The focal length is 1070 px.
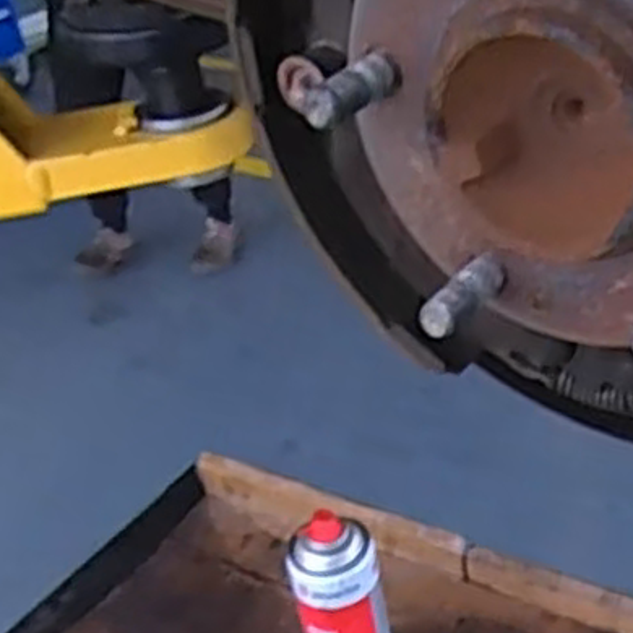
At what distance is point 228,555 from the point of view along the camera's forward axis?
1.065m

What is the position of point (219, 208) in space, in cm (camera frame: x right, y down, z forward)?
(-23.9, -27.1, 280.3)

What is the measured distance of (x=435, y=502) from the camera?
93.33 inches

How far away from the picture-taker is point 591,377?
0.362 metres

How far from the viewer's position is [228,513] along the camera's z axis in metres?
1.103

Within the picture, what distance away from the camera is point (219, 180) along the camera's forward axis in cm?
278.3

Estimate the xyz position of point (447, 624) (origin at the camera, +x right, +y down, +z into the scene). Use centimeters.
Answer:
(11.6, 27.5, 92.8)

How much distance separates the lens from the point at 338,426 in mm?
2475

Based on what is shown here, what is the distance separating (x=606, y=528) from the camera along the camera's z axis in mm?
2119

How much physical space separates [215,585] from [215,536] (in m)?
0.063

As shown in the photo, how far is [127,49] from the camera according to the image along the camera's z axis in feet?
2.054

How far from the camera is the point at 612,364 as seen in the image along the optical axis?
0.350 metres

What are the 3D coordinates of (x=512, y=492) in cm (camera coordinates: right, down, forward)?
(42.9, 38.7, 228.5)
